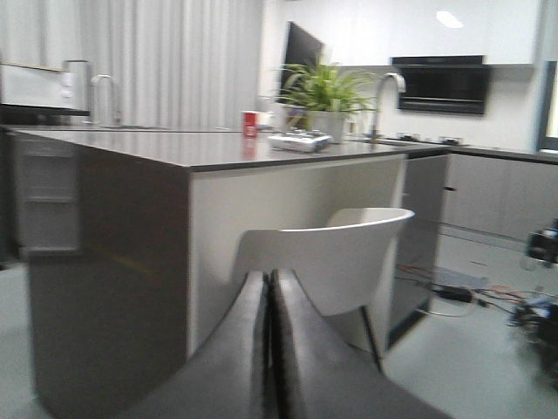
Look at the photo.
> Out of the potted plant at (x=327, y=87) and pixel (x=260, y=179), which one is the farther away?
The potted plant at (x=327, y=87)
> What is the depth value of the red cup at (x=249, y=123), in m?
1.761 m
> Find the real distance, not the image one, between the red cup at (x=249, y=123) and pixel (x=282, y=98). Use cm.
20.8 cm
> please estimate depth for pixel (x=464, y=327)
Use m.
2.252 m
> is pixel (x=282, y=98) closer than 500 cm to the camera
Yes
